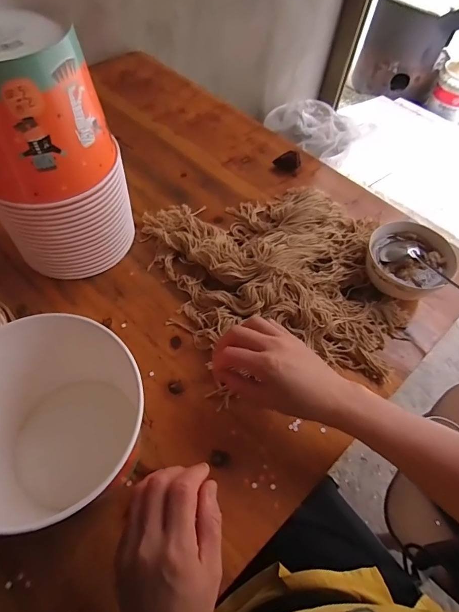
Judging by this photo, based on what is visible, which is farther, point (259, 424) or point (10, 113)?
point (259, 424)

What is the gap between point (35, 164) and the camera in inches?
13.97

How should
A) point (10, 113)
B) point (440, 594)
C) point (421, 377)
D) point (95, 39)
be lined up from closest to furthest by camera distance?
1. point (10, 113)
2. point (440, 594)
3. point (95, 39)
4. point (421, 377)

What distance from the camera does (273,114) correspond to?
129.7 cm

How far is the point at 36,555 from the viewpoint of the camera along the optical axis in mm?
338

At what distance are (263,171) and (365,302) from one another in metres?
0.300

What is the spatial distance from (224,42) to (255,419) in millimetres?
1052

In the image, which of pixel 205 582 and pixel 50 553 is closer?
pixel 205 582

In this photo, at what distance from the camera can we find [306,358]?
370 millimetres

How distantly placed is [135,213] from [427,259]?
0.415 meters

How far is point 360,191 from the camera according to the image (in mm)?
624

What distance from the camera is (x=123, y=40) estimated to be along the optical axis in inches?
32.68

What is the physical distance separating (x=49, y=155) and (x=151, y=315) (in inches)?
8.44

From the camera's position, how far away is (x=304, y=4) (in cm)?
109.5

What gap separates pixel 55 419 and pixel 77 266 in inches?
7.93

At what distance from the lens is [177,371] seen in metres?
0.443

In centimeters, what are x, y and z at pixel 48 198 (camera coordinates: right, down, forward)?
(-19.3, -11.5, 38.5)

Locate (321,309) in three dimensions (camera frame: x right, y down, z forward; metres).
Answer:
(0.112, 0.004, 0.459)

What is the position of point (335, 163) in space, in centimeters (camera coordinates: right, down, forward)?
(34.7, -47.2, 124.5)

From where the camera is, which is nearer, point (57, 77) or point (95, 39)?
point (57, 77)

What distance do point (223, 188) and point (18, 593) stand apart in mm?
565

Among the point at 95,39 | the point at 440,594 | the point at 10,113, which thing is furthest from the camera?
the point at 95,39

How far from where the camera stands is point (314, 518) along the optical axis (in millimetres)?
551
